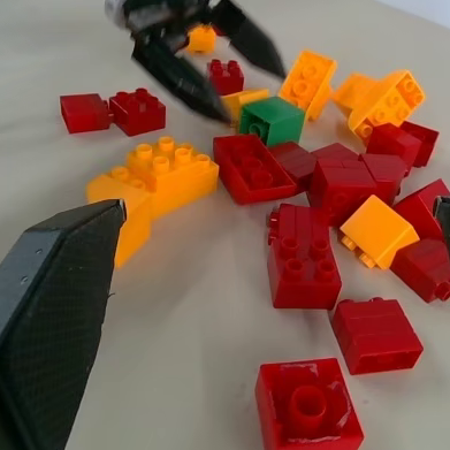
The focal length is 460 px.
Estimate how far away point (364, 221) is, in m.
0.25
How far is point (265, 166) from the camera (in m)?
0.29
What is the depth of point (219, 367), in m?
0.19
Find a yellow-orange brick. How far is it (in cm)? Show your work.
Pixel: (375, 229)
Opposite edges: (354, 213), (396, 252)
Size in the image = sqrt((396 - 354)^2 + (252 - 213)^2) = 57 px
True size: about 3.1 cm
Depth = focal length * true size / size in the image = 460 * 3.1 / 57 = 25.0 cm
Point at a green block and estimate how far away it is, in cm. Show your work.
Pixel: (271, 119)
Opposite edges: (241, 121), (304, 121)
Size in the image = 304 - 241 = 63 px
True size: about 4.6 cm
Depth = focal length * true size / size in the image = 460 * 4.6 / 63 = 33.6 cm
